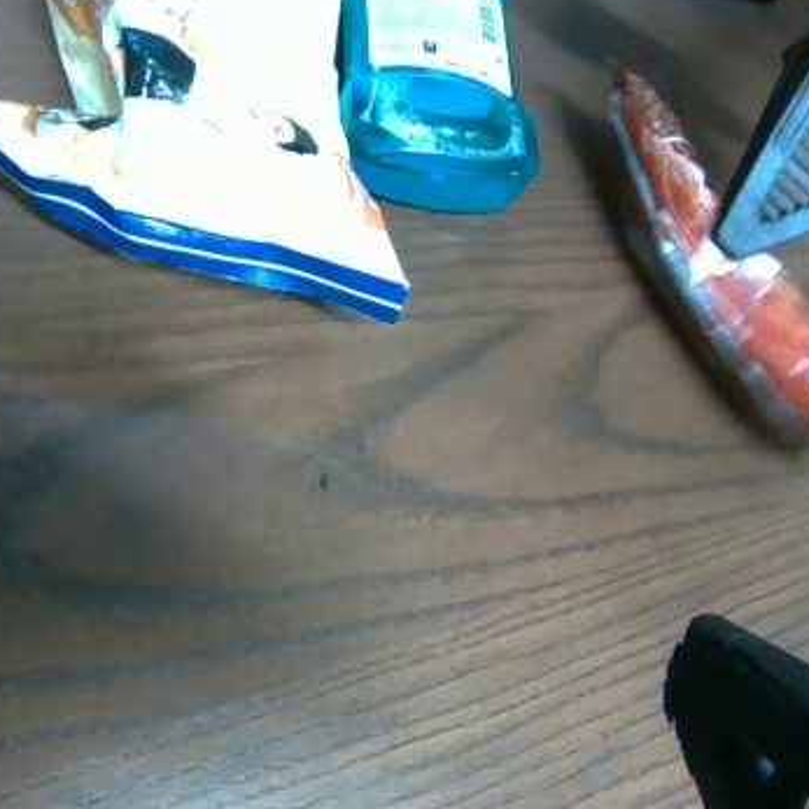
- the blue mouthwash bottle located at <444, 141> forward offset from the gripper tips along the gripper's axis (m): 0.206
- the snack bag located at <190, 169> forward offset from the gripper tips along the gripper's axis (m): 0.151
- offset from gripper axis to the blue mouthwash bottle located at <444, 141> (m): 0.048 to the right; 0.034 up
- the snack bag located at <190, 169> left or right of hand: left
